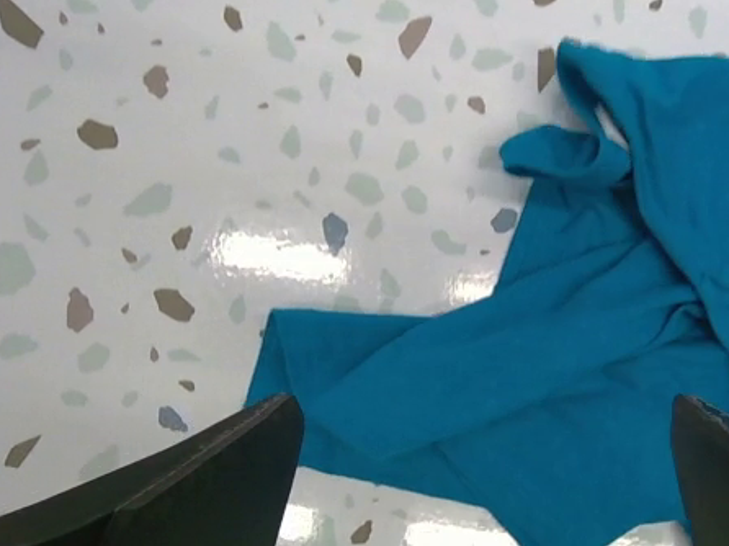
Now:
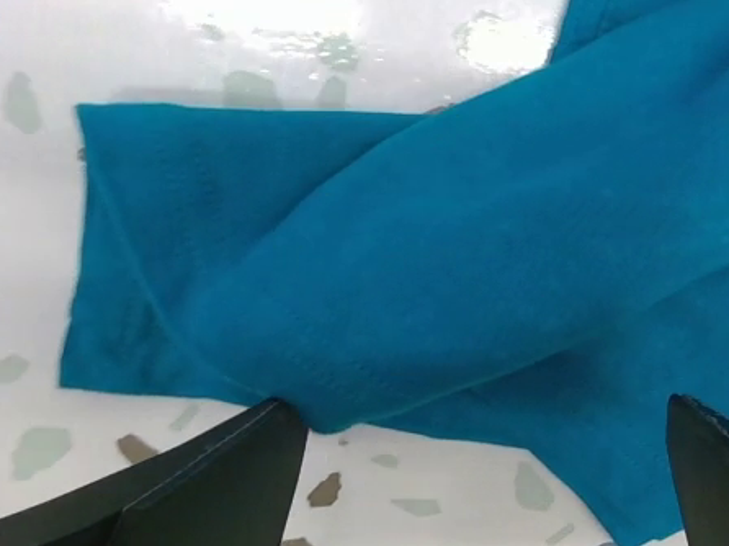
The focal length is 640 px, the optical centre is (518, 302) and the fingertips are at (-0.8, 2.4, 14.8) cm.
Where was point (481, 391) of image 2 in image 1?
[457, 465]
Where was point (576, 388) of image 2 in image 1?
[509, 462]
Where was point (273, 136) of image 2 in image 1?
[360, 324]
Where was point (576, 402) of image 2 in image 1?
[509, 472]
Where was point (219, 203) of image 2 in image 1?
[332, 355]
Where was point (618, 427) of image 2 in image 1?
[535, 490]
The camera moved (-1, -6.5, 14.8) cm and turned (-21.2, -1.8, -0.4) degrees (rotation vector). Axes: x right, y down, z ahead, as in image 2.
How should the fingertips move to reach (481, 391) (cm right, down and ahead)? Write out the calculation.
Same point in image 1: (457, 465)
Lens distortion: small
Corrected for the turn = (457, 465) rotated by (21.2, 1.8, 0.4) degrees = (478, 224)
Disparity in y = 224 − 391 = -167 px
Pixels from centre = 224 − 302 = -78 px
Depth = (focal length × move down − pixels from centre × move ahead) ÷ disparity = (640 × (-6.5) − (-78) × 14.8) ÷ (-167) = (-4160 − (-1154.4)) ÷ (-167) = -3005.6 ÷ (-167) = 18.0 cm
Right of the camera = (x − centre x) × depth ÷ focal length = (481 − 518) × 18.0 ÷ 640 = -1.0 cm
Down from the camera = (y − centre y) × depth ÷ focal length = (391 − 302) × 18.0 ÷ 640 = 2.5 cm
Offset = (right, down, depth) − fingertips = (-1.0, 2.5, 18.0) − (-0.8, 2.4, 14.8) = (-0.2, 0.1, 3.2) cm
Between the fingers? no
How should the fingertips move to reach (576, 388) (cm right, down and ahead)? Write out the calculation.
Same point in image 1: (509, 462)
Lens distortion: small
Corrected for the turn = (509, 462) rotated by (21.2, 1.8, 0.4) degrees = (529, 222)
Disparity in y = 222 − 388 = -166 px
Pixels from centre = 222 − 302 = -80 px
Depth = (focal length × move down − pixels from centre × move ahead) ÷ disparity = (640 × (-6.5) − (-80) × 14.8) ÷ (-166) = (-4160 − (-1184)) ÷ (-166) = -2976 ÷ (-166) = 17.9 cm
Right of the camera = (x − centre x) × depth ÷ focal length = (576 − 518) × 17.9 ÷ 640 = 1.6 cm
Down from the camera = (y − centre y) × depth ÷ focal length = (388 − 302) × 17.9 ÷ 640 = 2.4 cm
Offset = (right, down, depth) − fingertips = (1.6, 2.4, 17.9) − (-0.8, 2.4, 14.8) = (2.4, 0.0, 3.1) cm
Between the fingers? no
